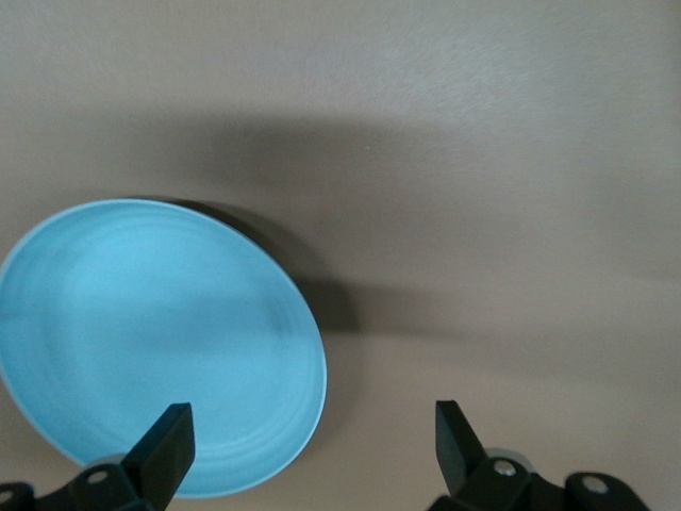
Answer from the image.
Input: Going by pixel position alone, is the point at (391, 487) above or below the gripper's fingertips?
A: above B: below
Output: B
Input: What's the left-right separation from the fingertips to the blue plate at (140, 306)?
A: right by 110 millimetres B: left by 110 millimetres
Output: B
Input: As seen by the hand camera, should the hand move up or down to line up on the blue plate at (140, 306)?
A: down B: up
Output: B
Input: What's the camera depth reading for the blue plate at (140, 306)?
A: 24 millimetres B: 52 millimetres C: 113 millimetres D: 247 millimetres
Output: D
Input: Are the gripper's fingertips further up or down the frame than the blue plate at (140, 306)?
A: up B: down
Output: B
